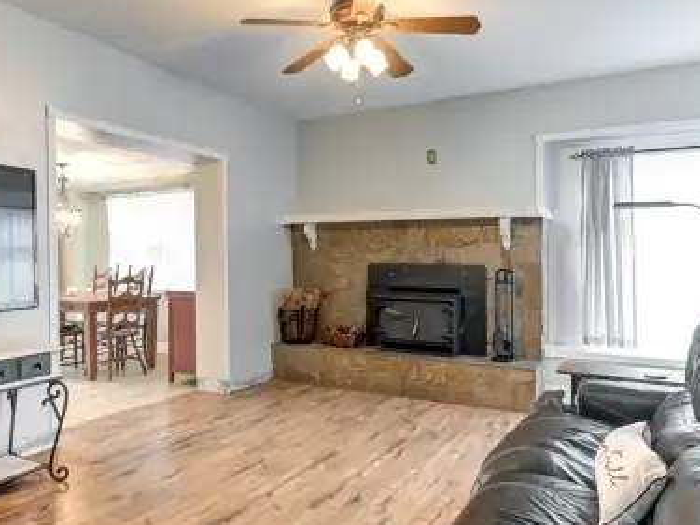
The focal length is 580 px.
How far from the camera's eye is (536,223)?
4814 mm

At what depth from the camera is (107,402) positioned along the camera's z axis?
184 inches

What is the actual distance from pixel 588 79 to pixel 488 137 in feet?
2.86

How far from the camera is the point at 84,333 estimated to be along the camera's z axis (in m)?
5.85

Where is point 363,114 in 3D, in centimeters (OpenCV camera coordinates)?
(12, -140, 560)

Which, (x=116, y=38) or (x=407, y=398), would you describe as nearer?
(x=116, y=38)

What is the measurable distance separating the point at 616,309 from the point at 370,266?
7.00 ft

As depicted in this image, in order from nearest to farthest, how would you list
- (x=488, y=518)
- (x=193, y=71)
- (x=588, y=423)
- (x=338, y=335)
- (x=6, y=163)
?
(x=488, y=518) → (x=588, y=423) → (x=6, y=163) → (x=193, y=71) → (x=338, y=335)

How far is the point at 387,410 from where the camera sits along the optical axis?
4427 mm

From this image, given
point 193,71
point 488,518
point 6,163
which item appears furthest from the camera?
point 193,71

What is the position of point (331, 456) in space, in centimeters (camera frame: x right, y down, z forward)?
(-11, 115, 336)

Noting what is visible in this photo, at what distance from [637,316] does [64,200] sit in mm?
6480

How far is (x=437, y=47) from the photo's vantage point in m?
3.97

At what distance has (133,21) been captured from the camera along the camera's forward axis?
3484 mm

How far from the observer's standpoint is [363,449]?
11.5 feet

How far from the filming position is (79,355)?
6.81 metres

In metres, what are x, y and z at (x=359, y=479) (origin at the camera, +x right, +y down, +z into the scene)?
(0.05, 1.15, 3.01)

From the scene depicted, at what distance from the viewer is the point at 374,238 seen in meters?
5.50

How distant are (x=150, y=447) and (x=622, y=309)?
12.0 ft

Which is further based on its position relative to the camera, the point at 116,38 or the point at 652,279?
the point at 652,279

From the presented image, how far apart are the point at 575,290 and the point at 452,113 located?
187 centimetres

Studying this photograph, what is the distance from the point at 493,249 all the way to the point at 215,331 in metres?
2.50

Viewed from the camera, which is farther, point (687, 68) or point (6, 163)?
point (687, 68)
